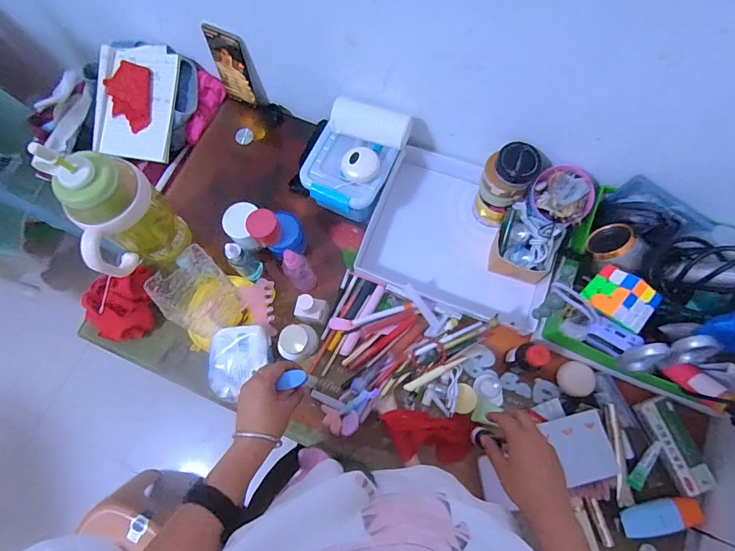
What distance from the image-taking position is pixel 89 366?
1.328 m

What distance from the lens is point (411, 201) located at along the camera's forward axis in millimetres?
728

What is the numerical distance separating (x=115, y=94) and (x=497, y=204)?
71.8cm

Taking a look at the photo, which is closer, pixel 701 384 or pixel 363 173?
pixel 701 384

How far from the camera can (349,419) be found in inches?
24.19

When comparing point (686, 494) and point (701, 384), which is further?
point (686, 494)

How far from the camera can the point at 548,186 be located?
600 millimetres

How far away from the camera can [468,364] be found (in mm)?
655

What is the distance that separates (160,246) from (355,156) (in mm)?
349

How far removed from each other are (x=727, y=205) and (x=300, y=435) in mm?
691

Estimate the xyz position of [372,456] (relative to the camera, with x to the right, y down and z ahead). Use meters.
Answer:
(0.008, 0.278, 0.628)

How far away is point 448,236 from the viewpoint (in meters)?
0.714

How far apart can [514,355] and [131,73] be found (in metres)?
0.831

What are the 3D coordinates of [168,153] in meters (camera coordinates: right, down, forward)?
(-0.373, -0.229, 0.769)

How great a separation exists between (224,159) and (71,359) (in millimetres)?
1040

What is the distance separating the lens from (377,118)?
65.7 centimetres

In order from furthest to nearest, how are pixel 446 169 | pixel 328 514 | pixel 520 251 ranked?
1. pixel 446 169
2. pixel 520 251
3. pixel 328 514

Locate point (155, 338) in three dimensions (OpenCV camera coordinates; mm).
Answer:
(-353, 105, 680)

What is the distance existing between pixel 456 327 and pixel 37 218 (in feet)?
3.560

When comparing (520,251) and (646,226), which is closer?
(646,226)

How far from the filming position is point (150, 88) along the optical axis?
0.750 metres

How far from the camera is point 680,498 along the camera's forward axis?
0.574m

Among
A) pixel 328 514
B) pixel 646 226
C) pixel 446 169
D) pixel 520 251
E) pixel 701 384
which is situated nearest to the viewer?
pixel 328 514
